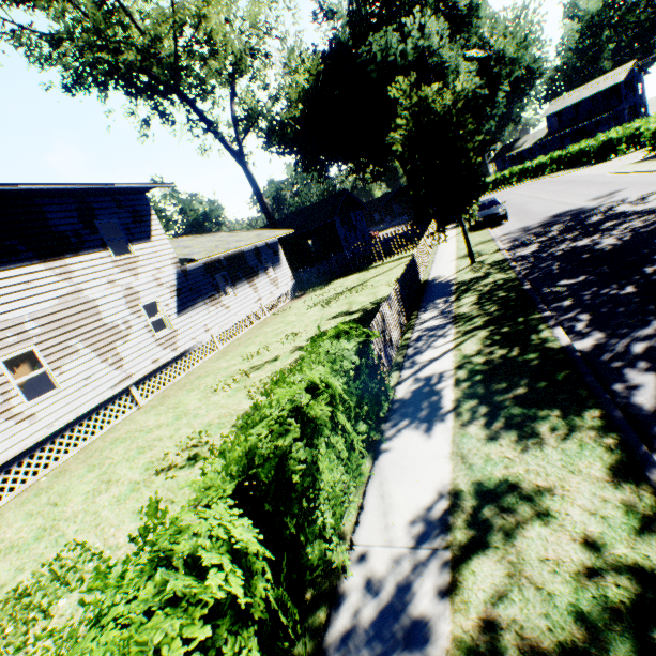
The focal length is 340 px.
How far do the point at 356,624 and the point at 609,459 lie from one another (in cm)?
320

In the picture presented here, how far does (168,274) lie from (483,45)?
1572 inches

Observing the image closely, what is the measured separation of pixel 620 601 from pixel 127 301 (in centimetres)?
1543

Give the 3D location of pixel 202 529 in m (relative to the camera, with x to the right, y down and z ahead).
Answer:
(-0.95, 1.53, 2.63)

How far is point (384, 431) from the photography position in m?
5.85

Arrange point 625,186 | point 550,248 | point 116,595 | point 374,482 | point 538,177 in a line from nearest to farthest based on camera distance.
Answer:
point 116,595 < point 374,482 < point 550,248 < point 625,186 < point 538,177

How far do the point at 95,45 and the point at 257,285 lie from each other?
2072 centimetres

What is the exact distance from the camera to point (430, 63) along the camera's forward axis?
29.8 metres

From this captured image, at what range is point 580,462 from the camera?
390cm

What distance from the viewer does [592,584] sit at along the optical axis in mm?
2822

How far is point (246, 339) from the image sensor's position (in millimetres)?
17834

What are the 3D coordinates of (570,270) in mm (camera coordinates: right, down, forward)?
(7076, -1685, 9887)

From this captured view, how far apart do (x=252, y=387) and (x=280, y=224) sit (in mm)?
27707

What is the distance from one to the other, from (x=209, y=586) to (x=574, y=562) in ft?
10.1

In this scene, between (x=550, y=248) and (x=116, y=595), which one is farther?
(x=550, y=248)

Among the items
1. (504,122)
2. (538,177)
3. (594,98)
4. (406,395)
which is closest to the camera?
(406,395)

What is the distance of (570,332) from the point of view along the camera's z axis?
678 cm

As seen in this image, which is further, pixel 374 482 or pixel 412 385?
pixel 412 385

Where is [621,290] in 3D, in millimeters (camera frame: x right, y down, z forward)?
(6565, -840, 7591)

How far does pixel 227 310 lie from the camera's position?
738 inches

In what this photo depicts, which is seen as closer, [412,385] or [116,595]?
[116,595]

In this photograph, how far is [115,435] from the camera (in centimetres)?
1139

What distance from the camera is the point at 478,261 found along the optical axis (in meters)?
14.5
